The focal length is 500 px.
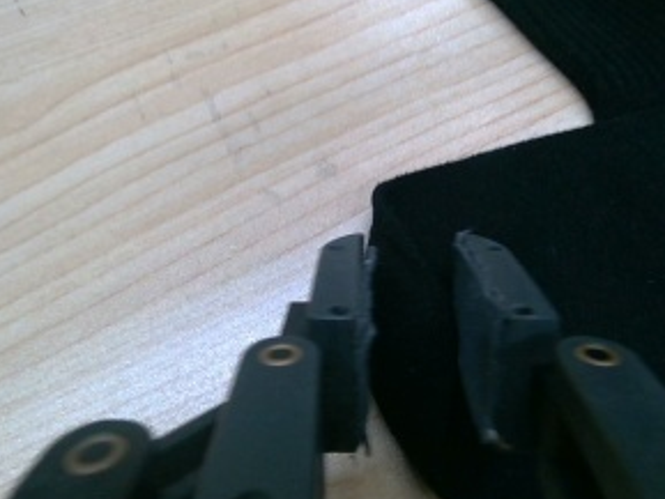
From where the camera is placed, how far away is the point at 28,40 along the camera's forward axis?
0.158m

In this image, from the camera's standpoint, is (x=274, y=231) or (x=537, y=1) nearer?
(x=274, y=231)

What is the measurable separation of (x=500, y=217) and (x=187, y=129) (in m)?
0.088

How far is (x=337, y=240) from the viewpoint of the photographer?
0.328ft

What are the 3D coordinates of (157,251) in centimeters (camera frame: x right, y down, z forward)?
(-4.4, 0.1, 12.9)

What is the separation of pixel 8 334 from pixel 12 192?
4.0cm

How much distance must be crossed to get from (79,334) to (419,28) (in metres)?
0.127

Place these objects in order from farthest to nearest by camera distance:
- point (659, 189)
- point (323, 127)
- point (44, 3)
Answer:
point (44, 3) > point (323, 127) > point (659, 189)

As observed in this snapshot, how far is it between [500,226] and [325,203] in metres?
0.045

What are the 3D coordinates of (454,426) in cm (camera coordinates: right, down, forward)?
(2.2, 3.2, 9.0)

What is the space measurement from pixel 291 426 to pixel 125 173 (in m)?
0.104

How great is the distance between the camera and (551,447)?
0.218 feet

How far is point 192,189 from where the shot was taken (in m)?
0.135

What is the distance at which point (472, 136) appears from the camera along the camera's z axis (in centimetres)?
13.5

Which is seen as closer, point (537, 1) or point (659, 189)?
point (659, 189)

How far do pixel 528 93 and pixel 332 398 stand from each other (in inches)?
4.28

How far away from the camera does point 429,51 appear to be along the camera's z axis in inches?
5.78

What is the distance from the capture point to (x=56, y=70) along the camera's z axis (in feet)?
0.502

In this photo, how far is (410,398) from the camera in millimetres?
93

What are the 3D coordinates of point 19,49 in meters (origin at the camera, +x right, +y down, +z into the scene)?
(-0.095, -0.061, 0.157)

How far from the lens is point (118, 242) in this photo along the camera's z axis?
5.13 inches

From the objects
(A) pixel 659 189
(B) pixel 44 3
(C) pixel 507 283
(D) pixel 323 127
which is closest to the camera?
(C) pixel 507 283
